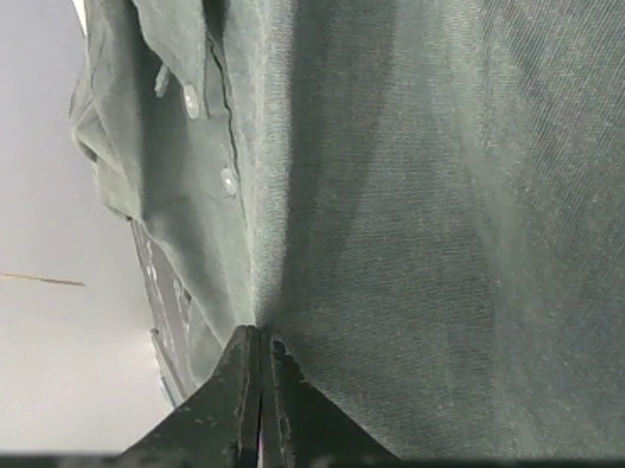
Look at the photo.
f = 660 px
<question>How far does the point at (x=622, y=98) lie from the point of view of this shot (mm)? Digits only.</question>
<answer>90</answer>
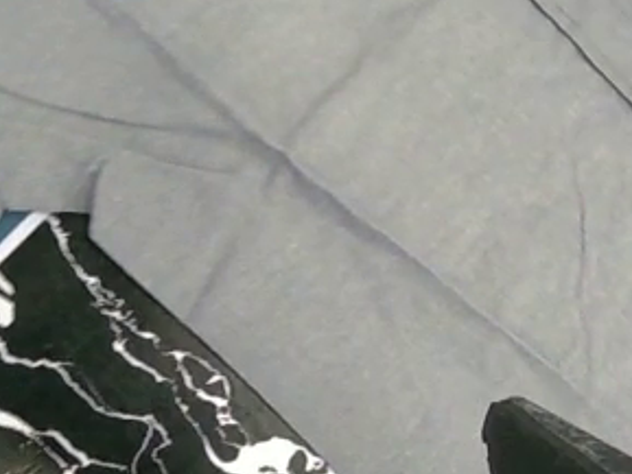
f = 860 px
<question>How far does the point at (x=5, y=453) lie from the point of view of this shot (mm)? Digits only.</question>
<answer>289</answer>
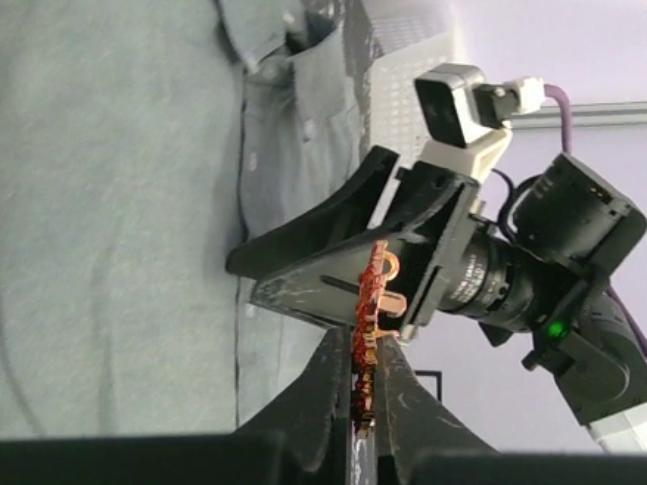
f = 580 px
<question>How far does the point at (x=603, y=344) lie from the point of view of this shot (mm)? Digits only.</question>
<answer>346</answer>
